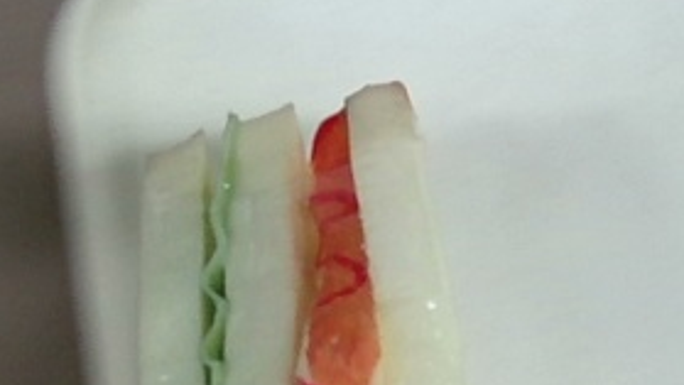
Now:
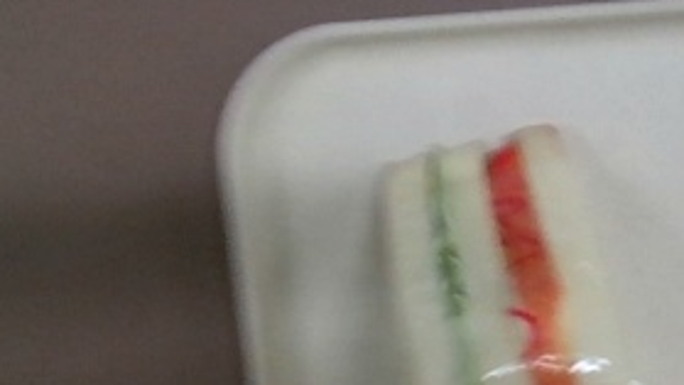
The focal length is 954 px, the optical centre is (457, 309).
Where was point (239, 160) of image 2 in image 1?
[78, 80]
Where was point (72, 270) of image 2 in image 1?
out of view
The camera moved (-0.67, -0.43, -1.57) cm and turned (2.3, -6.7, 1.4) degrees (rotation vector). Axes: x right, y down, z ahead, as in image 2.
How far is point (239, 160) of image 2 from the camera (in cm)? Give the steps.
In image 1: (78, 80)
Lens distortion: small
Without the rotation = (78, 80) rotated by (-2.3, 6.7, -1.4) degrees = (200, 136)
Disparity in x = 200 - 239 = -39 px
Pixels from centre = 200 - 457 = -257 px
Depth = (focal length * move right - pixels from centre * move ahead) / disparity = (954 * (-0.67) - (-257) * (-1.57)) / (-39) = (-639.18 - 403.49) / (-39) = -1042.67 / (-39) = 26.7 cm
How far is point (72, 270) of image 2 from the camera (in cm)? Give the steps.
In image 1: out of view, so can't triangulate
Depth: about 27.2 cm
